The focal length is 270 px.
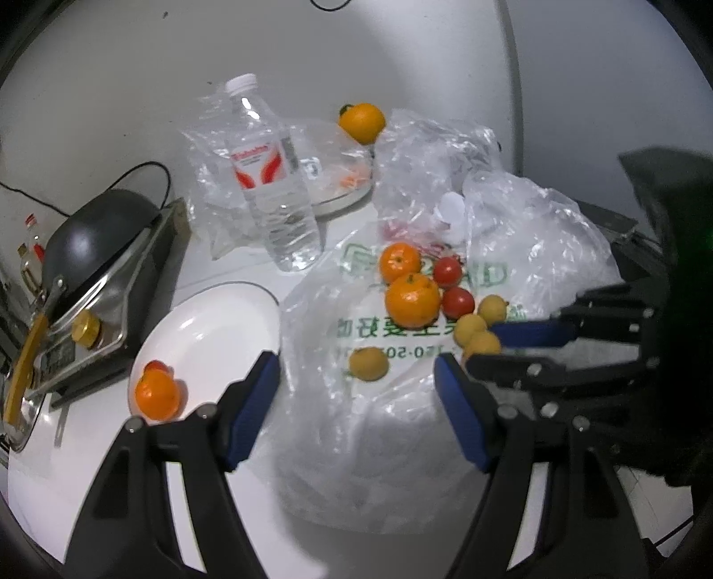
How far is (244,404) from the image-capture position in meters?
0.078

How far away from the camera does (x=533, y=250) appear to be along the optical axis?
21.7cm

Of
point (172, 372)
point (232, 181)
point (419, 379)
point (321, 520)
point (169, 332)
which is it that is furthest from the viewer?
point (232, 181)

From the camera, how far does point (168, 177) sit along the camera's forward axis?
1.561ft

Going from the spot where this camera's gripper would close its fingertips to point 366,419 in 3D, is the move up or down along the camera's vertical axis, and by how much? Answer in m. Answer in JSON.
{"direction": "down", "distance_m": 0.053}

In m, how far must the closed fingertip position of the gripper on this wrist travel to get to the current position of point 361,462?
0.075

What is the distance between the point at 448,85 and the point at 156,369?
2.738ft

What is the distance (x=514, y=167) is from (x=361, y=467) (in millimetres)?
991

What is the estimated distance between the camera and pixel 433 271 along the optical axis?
24.4 cm

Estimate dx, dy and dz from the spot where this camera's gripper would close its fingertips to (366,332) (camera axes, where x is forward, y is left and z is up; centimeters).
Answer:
(9.7, -1.1, -0.3)

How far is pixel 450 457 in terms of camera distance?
0.438 feet

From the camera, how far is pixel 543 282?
203mm

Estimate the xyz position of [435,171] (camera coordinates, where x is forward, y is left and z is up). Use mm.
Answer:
(259, -85, 122)

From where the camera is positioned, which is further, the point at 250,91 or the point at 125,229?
the point at 125,229

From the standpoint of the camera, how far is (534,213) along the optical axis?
235mm

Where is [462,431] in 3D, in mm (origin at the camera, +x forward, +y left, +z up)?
(72, -34, -45)

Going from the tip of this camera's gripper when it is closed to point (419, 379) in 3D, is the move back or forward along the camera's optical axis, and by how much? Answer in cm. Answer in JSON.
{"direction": "forward", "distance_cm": 5.3}

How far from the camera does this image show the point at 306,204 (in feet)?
0.949

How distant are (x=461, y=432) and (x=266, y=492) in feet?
0.464

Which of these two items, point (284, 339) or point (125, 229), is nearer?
point (284, 339)

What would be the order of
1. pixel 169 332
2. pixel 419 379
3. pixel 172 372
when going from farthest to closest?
pixel 169 332 > pixel 172 372 > pixel 419 379

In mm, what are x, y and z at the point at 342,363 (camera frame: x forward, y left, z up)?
(207, 9, -59)

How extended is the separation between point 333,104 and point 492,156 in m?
0.434

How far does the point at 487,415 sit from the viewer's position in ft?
0.220

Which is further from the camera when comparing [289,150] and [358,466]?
[289,150]

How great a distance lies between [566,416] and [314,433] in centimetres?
14.7

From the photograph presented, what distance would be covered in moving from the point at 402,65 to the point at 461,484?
75.7 centimetres
